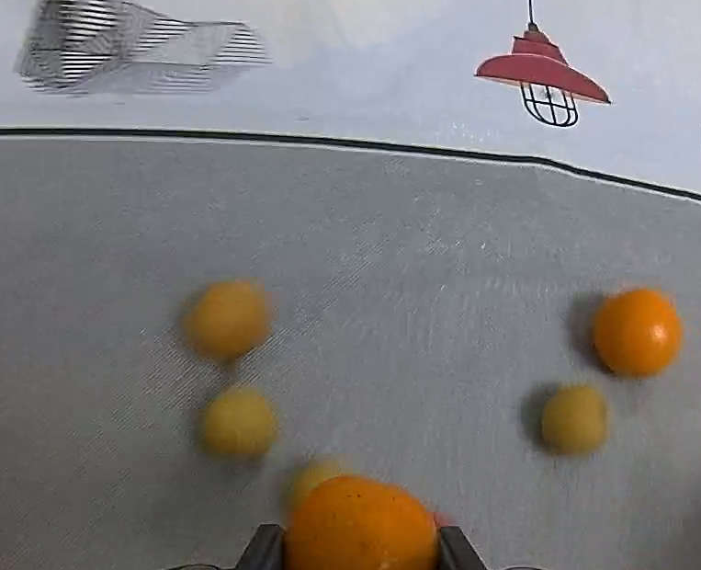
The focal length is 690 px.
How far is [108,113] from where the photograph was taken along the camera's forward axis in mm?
299

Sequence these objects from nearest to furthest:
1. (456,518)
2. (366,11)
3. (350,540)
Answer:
(350,540), (456,518), (366,11)

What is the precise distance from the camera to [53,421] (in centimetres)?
22.8

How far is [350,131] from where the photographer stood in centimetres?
31.5

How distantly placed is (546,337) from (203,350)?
5.53 inches

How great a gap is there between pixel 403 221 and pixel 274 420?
0.354ft

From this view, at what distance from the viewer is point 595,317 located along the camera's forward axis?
0.28 m

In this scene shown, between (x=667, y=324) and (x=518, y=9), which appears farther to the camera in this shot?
(x=518, y=9)

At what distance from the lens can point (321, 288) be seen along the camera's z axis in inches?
10.76

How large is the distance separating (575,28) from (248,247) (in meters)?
0.25

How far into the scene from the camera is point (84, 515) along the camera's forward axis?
0.704 ft

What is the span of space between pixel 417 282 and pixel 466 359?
0.124 ft

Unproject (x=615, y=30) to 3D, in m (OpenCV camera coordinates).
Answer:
(0.163, -0.164, 0.386)

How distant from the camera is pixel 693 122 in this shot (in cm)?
37.1

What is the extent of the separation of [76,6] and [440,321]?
24.5 cm

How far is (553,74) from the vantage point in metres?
0.36

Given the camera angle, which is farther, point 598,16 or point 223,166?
point 598,16

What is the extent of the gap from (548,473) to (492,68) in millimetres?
217

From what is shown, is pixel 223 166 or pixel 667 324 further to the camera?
pixel 223 166

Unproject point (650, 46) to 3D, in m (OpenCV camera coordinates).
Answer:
(0.187, -0.157, 0.388)

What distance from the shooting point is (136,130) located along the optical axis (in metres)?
0.30

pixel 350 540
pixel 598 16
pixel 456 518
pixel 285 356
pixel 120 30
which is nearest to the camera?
pixel 350 540

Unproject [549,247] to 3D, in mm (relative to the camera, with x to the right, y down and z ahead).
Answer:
(90, -18, 303)
